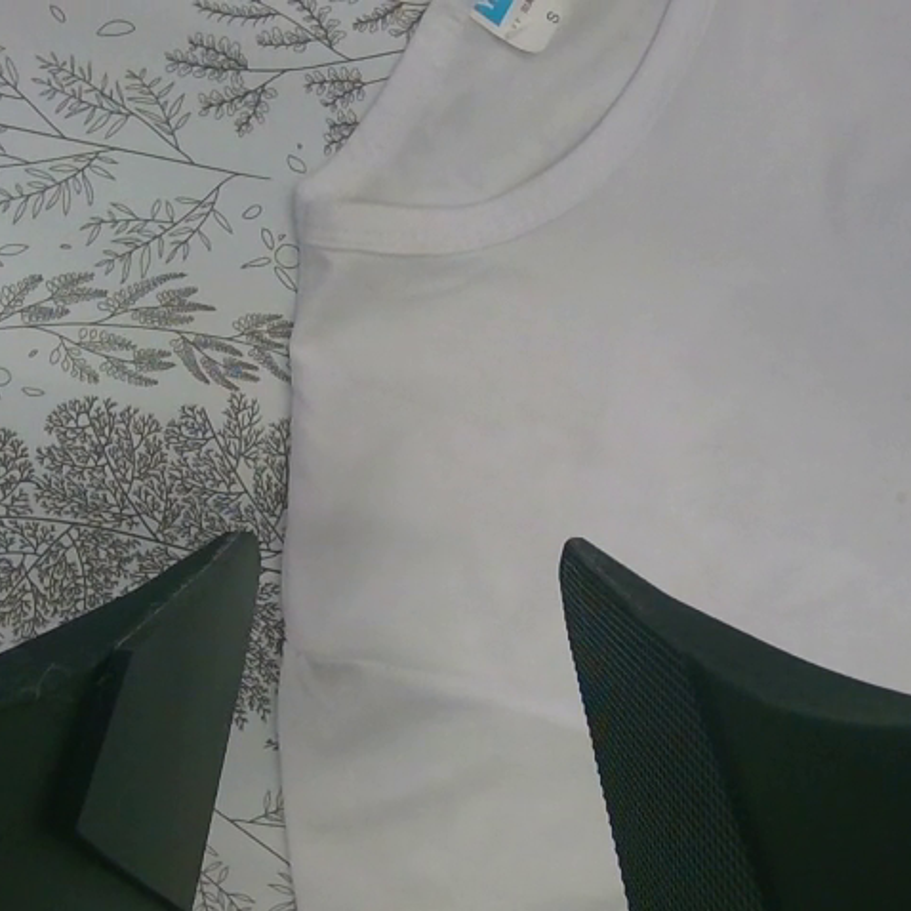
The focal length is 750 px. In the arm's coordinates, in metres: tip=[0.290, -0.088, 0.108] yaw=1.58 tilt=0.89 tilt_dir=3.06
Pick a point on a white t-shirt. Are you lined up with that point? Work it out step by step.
White t-shirt: at (668, 286)
Spot straight below the gripper: (375, 521)
Error right in the image ≈ 0.096 m
Error up in the image ≈ 0.078 m
Image right, in the arm's axes = (cos(yaw), sin(yaw)) = (cos(1.58), sin(1.58)) = (-0.009, 1.000)
Image up, in the arm's axes = (-sin(yaw), cos(yaw)) = (-1.000, -0.009)
Move = error right × image right + error up × image up = 0.096 × (-0.009, 1.000) + 0.078 × (-1.000, -0.009) = (-0.079, 0.095) m
New position = tip + move = (0.290, -0.088) + (-0.079, 0.095) = (0.211, 0.007) m
Length of the move = √((-0.079)² + 0.095²) = 0.124 m
Lined up (within 0.02 m)? 0.124 ≥ 0.02, so no
